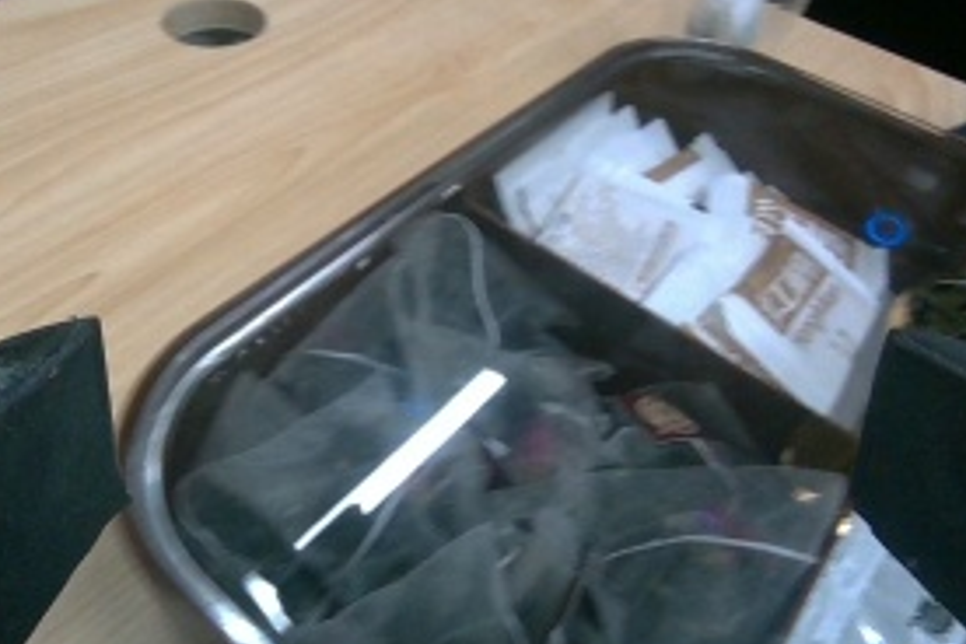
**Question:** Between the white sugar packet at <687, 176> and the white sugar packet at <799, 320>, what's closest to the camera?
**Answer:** The white sugar packet at <799, 320>

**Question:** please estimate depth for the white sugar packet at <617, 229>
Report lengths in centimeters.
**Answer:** 23.8 cm

